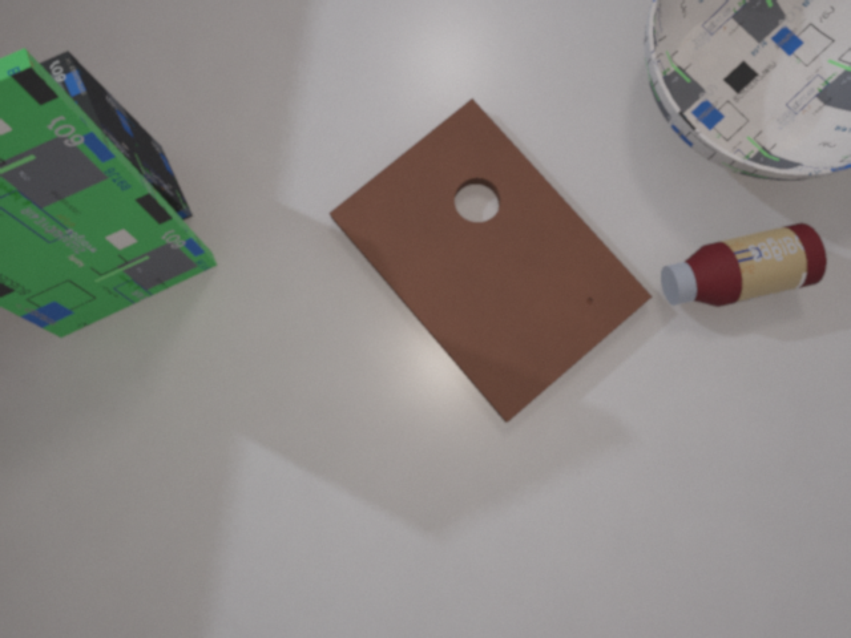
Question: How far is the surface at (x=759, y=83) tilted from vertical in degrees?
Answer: 90

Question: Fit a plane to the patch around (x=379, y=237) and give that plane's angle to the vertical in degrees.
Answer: 90

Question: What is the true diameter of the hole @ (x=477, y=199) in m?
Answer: 0.035

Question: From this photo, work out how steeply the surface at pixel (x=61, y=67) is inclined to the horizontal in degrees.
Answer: 0

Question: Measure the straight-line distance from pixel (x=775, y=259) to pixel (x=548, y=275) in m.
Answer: 0.158

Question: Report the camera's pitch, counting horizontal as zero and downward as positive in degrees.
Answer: 82

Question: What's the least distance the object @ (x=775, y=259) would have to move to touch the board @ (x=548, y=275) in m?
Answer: 0.011

